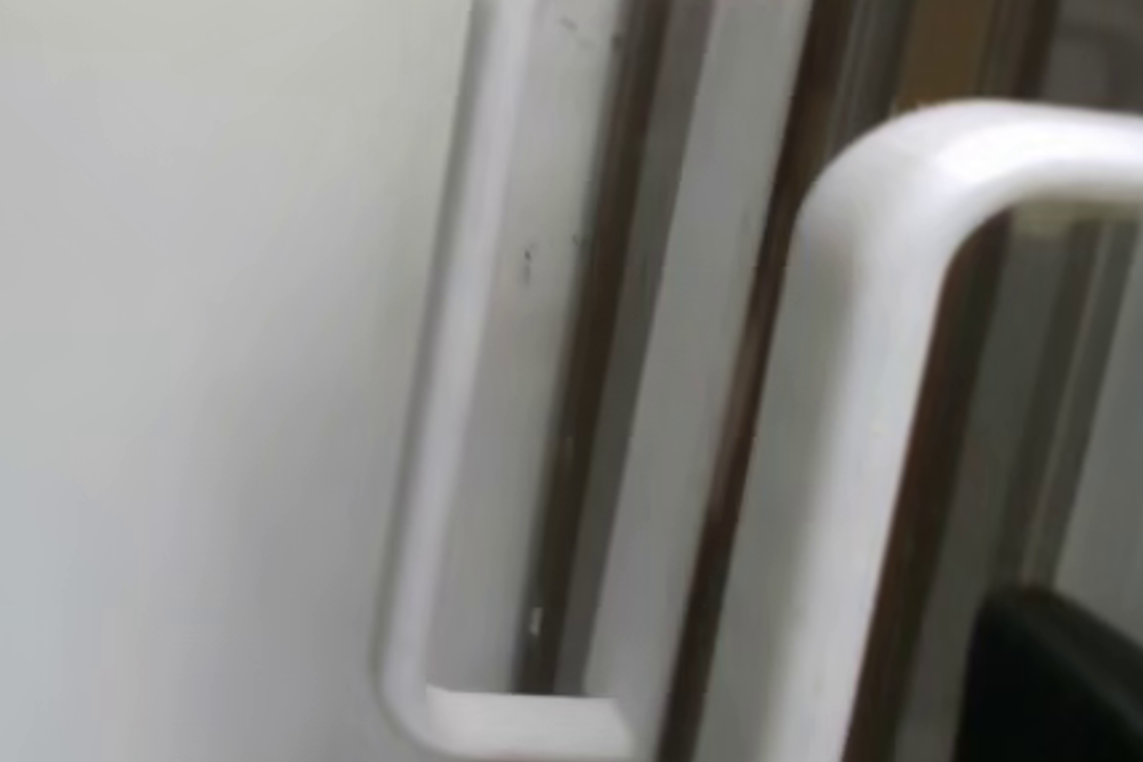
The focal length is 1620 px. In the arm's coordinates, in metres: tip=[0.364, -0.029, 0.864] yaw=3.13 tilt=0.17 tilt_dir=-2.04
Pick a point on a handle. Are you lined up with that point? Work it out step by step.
Handle: pixel (456, 723)
Where the gripper would land: (271, 214)
Error right in the image ~ 0.021 m
Error up in the image ~ -0.052 m
Image right, in the arm's axes = (cos(yaw), sin(yaw)) = (cos(3.13), sin(3.13)) = (-1.000, 0.012)
Image up, in the arm's axes = (-sin(yaw), cos(yaw)) = (-0.012, -1.000)
Move = error right * image right + error up * image up = 0.021 * (-1.000, 0.012) + (-0.052) * (-0.012, -1.000) = (-0.020, 0.052) m
Target = tip + move = (0.364, -0.029) + (-0.020, 0.052) = (0.344, 0.023) m
Distance to move = sqrt((-0.020)**2 + 0.052**2) = 0.056 m
Lined up (within 0.02 m)? 0.056 >= 0.02, so no
